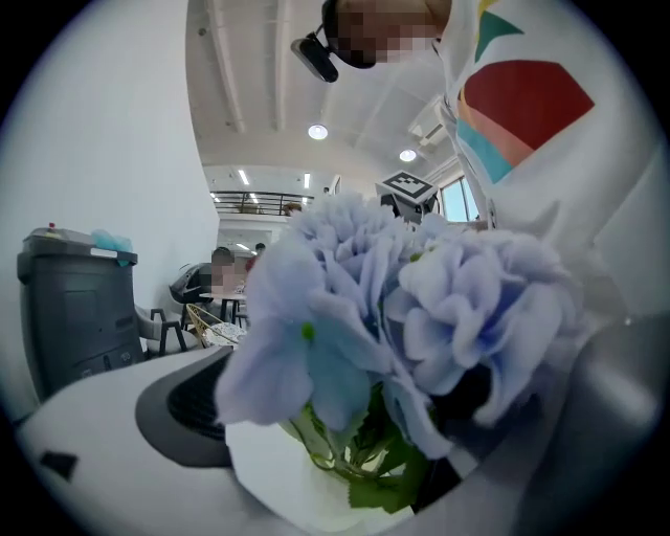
Weighing the spot at pixel <300, 163> against the spot at pixel <380, 183> for camera distance, the nearer is the spot at pixel <380, 183>.
Between the spot at pixel <205, 233> and the spot at pixel <380, 183>, the distance is 3.05 m.
The z-distance from the camera to the spot at pixel <358, 154> is 5.24 m.
The distance of the spot at pixel <350, 135> from the spot at pixel <454, 207> is about 4.59 m.
Between the spot at pixel <205, 233> and the spot at pixel <454, 207>, the greater distance from the camera belongs to the spot at pixel <454, 207>.
Measured from the camera, the spot at pixel <215, 155> is 4.08 m away.
The spot at pixel <215, 155> lies at a distance from the spot at pixel <358, 154> of about 5.28 m.
The spot at pixel <350, 135> has a depth from the camera of 4.59 m.
